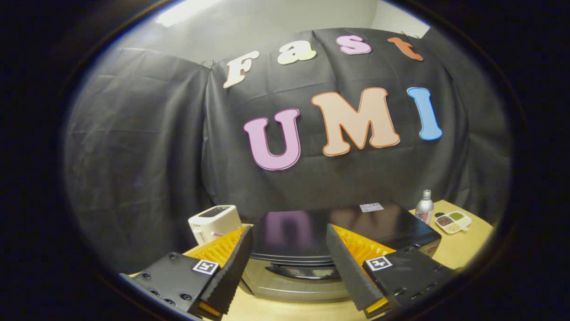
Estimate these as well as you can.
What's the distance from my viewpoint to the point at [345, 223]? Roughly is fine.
Approximately 0.24 meters

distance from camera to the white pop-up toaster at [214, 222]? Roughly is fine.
Approximately 0.42 meters

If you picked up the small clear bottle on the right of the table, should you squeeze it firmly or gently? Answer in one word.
Gently

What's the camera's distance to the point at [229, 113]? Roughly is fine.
Approximately 0.80 meters

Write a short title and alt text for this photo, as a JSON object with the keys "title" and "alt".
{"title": "Gripper at a tabletop", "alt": "Fisheye view of two gripper fingers in front of a table with a dark glossy appliance, with colourful letters on a black curtain behind."}

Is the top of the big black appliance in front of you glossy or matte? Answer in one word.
Glossy

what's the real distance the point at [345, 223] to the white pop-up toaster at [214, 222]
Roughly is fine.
Approximately 0.40 meters

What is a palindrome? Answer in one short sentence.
A palindrome is a word or phrase that reads the same forwards and backwards.

